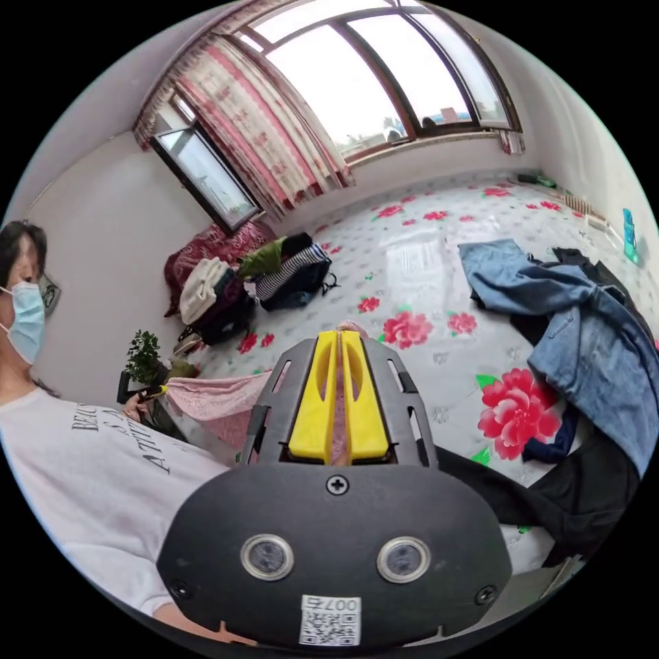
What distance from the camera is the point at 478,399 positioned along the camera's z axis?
1.264 ft

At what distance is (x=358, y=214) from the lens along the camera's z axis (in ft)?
5.144

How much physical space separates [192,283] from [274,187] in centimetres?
150.4

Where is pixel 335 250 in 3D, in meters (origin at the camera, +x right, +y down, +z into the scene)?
(0.038, -0.596, 1.290)

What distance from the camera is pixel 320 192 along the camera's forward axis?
5.460ft

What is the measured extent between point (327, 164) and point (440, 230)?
1.297 meters

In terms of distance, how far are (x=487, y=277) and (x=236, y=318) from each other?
51.74 inches

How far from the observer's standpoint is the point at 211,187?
168.2 cm

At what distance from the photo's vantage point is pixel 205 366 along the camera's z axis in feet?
3.986

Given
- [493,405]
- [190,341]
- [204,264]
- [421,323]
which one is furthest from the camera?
[190,341]

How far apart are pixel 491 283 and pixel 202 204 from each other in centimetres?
252.8

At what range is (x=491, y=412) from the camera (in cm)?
34.8

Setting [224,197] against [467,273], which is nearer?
[467,273]

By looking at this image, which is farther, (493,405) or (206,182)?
(206,182)

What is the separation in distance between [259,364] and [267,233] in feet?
6.434

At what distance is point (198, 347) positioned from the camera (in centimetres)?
151.1

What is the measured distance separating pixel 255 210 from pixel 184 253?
1090mm

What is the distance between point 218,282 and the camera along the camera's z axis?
3.326ft

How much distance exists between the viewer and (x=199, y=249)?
1.689m

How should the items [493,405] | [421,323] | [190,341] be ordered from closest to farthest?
1. [493,405]
2. [421,323]
3. [190,341]

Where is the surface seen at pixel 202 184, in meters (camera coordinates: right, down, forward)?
(-1.506, -1.782, 1.554)

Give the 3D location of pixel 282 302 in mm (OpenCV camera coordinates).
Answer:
(-279, -192, 1099)

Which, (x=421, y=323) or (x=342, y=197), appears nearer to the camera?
(x=421, y=323)
